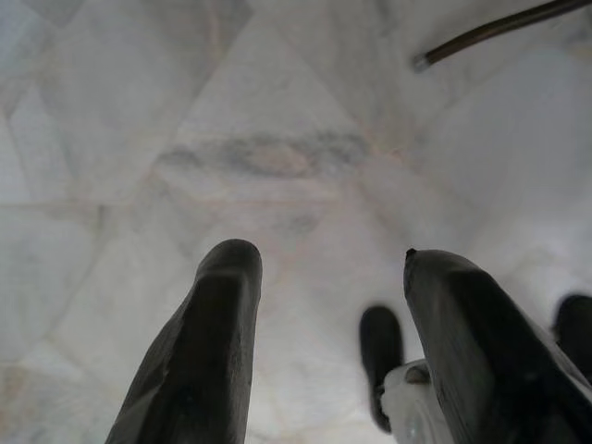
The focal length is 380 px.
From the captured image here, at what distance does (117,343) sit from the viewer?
0.705m

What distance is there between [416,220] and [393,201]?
50 millimetres

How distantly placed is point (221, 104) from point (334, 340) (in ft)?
1.555

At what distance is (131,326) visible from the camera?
2.301 ft

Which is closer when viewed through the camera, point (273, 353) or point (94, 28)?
point (273, 353)

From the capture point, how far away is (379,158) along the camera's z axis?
64.6 cm

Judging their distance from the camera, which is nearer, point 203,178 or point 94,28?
point 203,178

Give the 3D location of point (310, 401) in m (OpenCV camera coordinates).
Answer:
(0.019, 0.308, 0.642)

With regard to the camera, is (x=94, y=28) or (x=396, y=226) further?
(x=94, y=28)

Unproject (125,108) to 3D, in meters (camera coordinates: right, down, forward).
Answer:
(-0.361, -0.234, 0.777)

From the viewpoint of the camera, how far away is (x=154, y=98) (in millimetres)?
759

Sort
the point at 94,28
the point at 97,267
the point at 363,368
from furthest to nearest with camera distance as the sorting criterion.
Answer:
the point at 94,28 → the point at 97,267 → the point at 363,368

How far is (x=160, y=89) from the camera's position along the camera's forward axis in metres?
0.758

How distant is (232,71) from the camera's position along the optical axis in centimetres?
70.7

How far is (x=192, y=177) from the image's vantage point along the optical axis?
2.295ft

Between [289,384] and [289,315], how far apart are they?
0.117 meters

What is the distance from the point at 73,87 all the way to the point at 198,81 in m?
0.326

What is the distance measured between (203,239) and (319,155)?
10.17 inches

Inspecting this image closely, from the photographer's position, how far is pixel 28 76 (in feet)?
2.811

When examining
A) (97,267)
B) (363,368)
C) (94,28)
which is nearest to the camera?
(363,368)

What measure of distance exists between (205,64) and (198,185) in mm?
242

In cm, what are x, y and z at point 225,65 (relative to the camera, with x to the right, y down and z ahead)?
(-14.1, -29.7, 71.4)

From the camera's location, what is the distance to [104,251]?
722 millimetres
